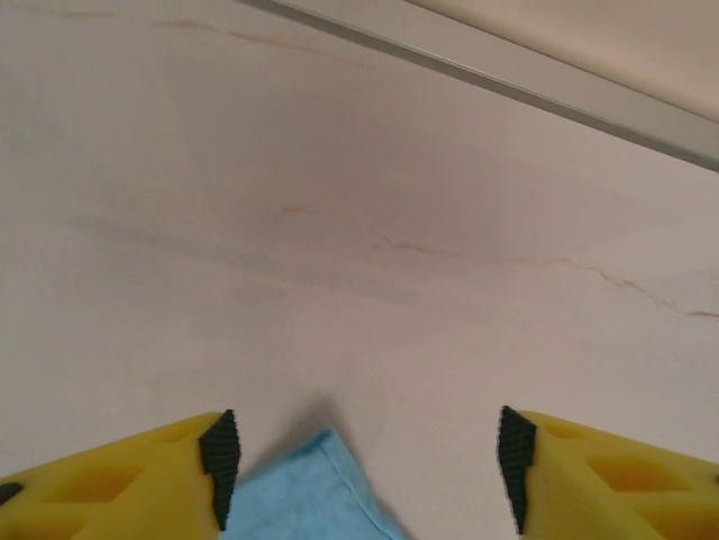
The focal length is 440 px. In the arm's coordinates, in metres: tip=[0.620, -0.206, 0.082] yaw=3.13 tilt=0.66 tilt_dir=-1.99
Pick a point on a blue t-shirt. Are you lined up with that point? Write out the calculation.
Blue t-shirt: at (303, 495)
Spot straight below the gripper: (319, 400)
Gap right in the image ≈ -0.005 m
Gap up in the image ≈ -0.029 m
Image right, in the arm's axes = (cos(yaw), sin(yaw)) = (cos(3.13), sin(3.13)) = (-1.000, 0.012)
Image up, in the arm's axes = (-sin(yaw), cos(yaw)) = (-0.012, -1.000)
Move = gap right · image right + gap up · image up = -0.005 · (-1.000, 0.012) + (-0.029) · (-0.012, -1.000) = (0.005, 0.029) m
New position = tip + move = (0.620, -0.206) + (0.005, 0.029) = (0.625, -0.177) m
Length of the move = √(0.005² + 0.029²) = 0.029 m
Lined up (within 0.02 m)? 0.029 ≥ 0.02, so no
